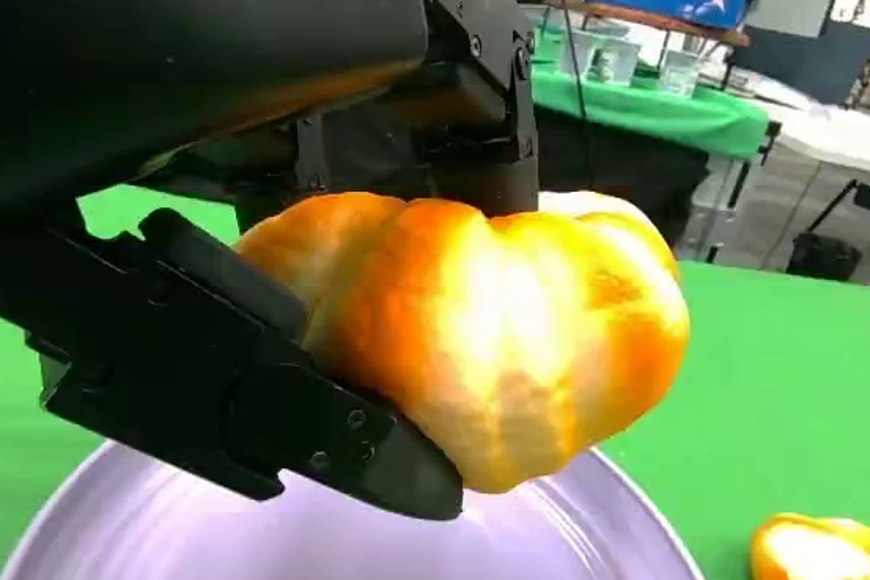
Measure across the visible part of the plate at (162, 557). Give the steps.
Real size ≈ 18.5 cm
Opposite edges: (30, 527), (670, 527)
Size in pixels = 670 − 30 = 640 px
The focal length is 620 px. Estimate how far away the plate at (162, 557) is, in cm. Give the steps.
Depth = focal length × real size ÷ size in pixels = 620 × 18.5 ÷ 640 = 17.9 cm
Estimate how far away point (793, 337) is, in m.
0.410
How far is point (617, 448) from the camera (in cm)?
27.4
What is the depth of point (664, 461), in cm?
27.2
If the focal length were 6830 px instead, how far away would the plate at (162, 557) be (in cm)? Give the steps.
Depth = focal length × real size ÷ size in pixels = 6830 × 18.5 ÷ 640 = 197.4 cm
